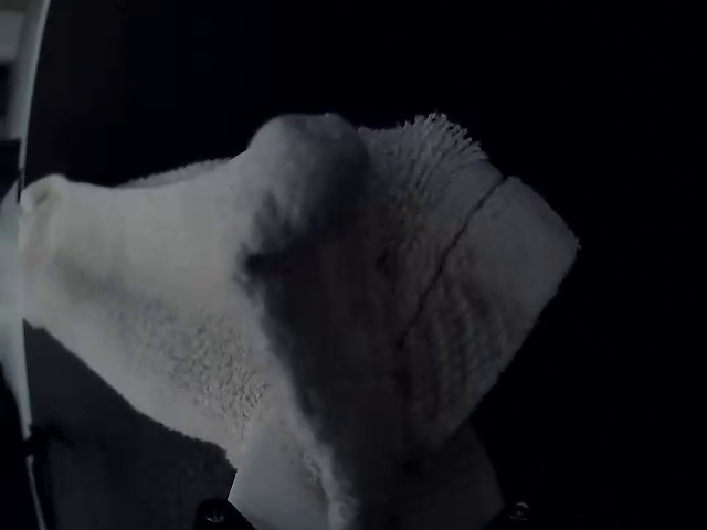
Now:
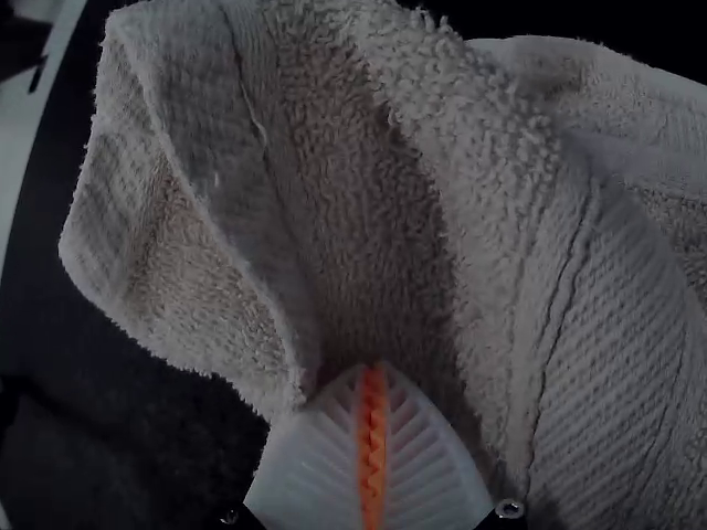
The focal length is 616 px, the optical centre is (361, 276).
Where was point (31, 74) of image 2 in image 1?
[15, 189]
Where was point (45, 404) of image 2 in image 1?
[62, 432]
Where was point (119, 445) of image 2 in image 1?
[93, 432]
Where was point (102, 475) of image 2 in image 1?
[92, 462]
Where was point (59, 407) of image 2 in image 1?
[67, 429]
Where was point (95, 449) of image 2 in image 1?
[86, 445]
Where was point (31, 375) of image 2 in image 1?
[52, 417]
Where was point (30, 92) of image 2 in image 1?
[17, 203]
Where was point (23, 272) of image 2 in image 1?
[34, 341]
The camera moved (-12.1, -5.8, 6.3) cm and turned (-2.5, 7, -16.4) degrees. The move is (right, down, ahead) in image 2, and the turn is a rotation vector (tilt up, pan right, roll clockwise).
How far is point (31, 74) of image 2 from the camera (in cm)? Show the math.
In image 1: (15, 189)
Lens distortion: too large to triangulate
Estimated depth ≈ 61.7 cm
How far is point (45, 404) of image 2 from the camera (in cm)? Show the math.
In image 1: (62, 432)
Lens distortion: too large to triangulate
Estimated depth ≈ 35.8 cm
